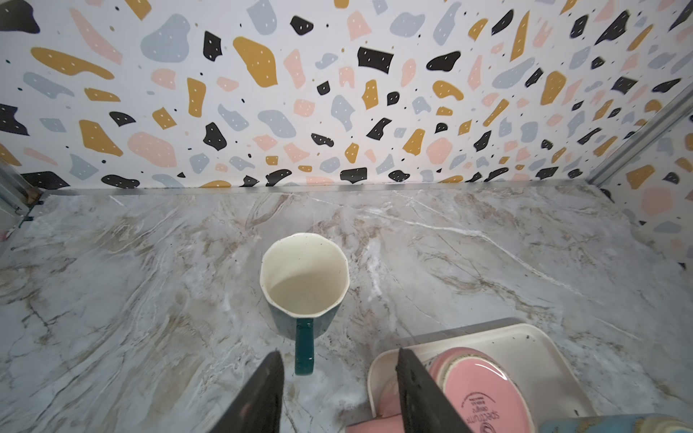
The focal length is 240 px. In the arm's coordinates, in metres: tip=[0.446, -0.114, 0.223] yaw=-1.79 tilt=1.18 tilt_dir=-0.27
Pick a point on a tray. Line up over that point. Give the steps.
Tray: at (518, 345)
Spot straight below the gripper: (310, 420)
Offset right in the image ≈ 0.277 m
Offset up in the image ≈ 0.079 m
Image right, in the arm's axes = (cos(yaw), sin(yaw)) = (cos(-1.79), sin(-1.79)) = (-0.217, -0.976)
Image up, in the arm's axes = (-sin(yaw), cos(yaw)) = (0.976, -0.217)
Move = offset right × image right + offset up × image up = 0.277 × (-0.217, -0.976) + 0.079 × (0.976, -0.217) = (0.017, -0.287) m
Goal = tip + move = (0.446, -0.114) + (0.017, -0.287) = (0.463, -0.401) m
Distance to move = √(0.017² + (-0.287)²) = 0.288 m
Lined up already (within 0.02 m)? 0.288 ≥ 0.02, so no
